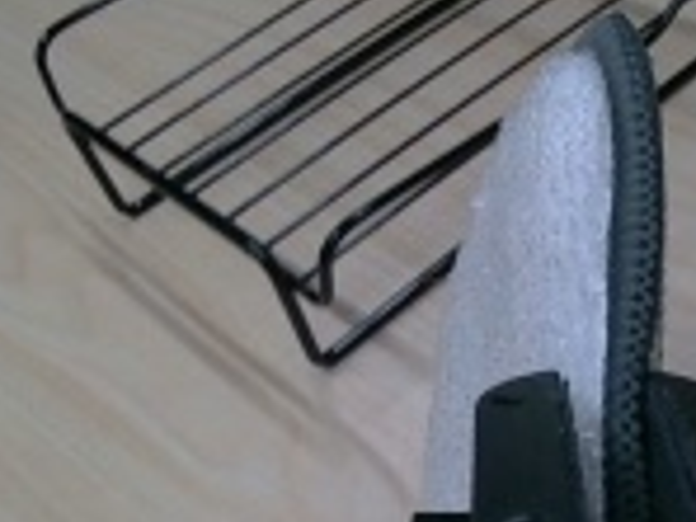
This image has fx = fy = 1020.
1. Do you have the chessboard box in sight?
No.
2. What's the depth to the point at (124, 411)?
Looking through the camera, the point at (124, 411) is about 29.1 centimetres away.
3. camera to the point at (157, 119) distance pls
The distance between the lens and the point at (157, 119) is 38.8 centimetres.
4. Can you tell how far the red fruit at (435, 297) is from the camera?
I don't see a red fruit.
